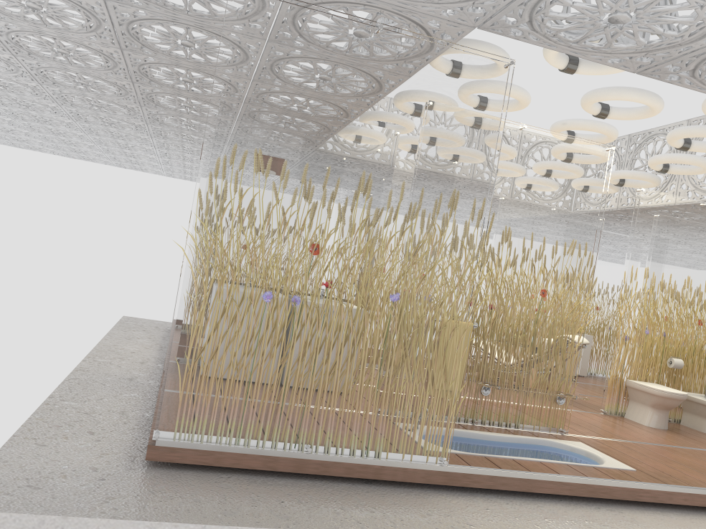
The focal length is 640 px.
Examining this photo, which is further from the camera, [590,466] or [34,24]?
[34,24]

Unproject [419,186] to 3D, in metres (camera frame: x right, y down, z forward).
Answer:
(0.41, -0.48, 3.89)

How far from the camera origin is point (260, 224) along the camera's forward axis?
12.0 feet

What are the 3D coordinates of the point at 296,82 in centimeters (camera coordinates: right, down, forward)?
(-33, -106, 369)

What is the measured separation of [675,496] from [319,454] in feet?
8.51

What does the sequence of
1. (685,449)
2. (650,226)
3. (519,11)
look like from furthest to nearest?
(650,226), (685,449), (519,11)

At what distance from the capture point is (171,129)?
959 centimetres

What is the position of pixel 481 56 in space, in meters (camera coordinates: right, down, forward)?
(0.80, -1.30, 3.97)

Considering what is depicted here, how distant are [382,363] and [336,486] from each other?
0.78 metres

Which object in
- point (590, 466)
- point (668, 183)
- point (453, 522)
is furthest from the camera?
point (668, 183)

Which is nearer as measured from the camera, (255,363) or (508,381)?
(255,363)

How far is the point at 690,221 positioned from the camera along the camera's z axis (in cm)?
738

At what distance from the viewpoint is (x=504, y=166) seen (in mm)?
5398

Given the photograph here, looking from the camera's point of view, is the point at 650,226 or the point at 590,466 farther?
the point at 650,226

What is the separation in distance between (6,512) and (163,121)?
7.17m

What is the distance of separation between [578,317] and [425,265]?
235 centimetres

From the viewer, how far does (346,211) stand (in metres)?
3.78

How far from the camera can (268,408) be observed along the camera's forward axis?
12.1ft

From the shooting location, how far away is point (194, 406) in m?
3.59

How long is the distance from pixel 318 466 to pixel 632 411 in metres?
4.75

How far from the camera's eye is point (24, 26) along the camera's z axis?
5.70m

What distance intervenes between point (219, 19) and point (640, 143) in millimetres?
7463

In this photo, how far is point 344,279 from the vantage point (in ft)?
12.4
